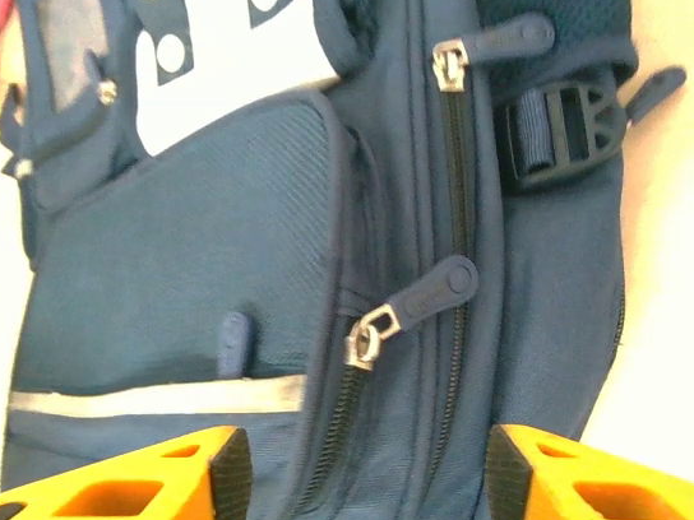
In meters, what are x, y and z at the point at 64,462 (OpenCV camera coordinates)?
(-0.126, 0.091, 0.226)

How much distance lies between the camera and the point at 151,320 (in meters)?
0.195

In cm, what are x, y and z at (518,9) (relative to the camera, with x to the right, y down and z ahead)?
(5.7, -8.4, 16.6)

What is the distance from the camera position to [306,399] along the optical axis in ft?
0.419

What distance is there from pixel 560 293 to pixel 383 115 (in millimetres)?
81

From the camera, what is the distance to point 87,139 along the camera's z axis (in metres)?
0.274

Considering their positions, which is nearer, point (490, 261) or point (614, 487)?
point (614, 487)

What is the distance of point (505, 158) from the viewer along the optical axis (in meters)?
0.165

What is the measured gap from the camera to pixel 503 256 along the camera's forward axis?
0.155 metres

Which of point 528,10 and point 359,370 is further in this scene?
point 528,10

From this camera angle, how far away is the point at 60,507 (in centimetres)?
6.4

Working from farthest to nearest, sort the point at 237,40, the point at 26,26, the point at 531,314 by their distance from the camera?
the point at 26,26 → the point at 237,40 → the point at 531,314

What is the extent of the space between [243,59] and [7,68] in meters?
0.429

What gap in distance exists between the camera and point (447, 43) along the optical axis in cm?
15.5

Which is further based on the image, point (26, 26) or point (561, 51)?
point (26, 26)

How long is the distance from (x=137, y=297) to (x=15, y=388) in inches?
4.68

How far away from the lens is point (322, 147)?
14.4 cm

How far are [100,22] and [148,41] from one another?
68 millimetres

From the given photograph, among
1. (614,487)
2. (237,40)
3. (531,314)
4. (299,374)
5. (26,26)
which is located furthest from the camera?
(26,26)

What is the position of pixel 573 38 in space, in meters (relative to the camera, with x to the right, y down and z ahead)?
(0.074, -0.072, 0.161)

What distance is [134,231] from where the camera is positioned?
0.214 meters

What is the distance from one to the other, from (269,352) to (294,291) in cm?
1.9

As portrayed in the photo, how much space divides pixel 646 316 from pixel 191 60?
0.211 metres
